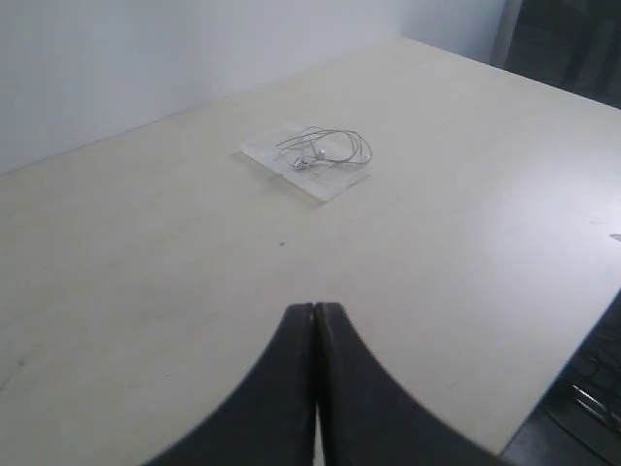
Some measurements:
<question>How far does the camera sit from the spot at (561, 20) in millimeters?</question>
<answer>2463 mm</answer>
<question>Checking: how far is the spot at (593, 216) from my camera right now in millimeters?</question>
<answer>650 mm</answer>
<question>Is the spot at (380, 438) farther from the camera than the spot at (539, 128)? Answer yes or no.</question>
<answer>No</answer>
